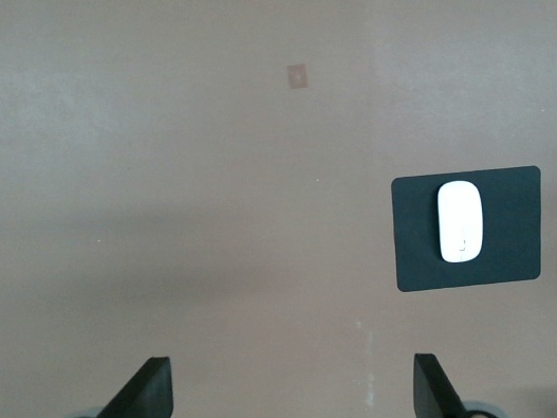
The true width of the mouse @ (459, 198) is 0.059 metres.
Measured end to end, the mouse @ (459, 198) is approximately 0.112 metres.
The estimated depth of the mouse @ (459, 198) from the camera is 0.547 metres.
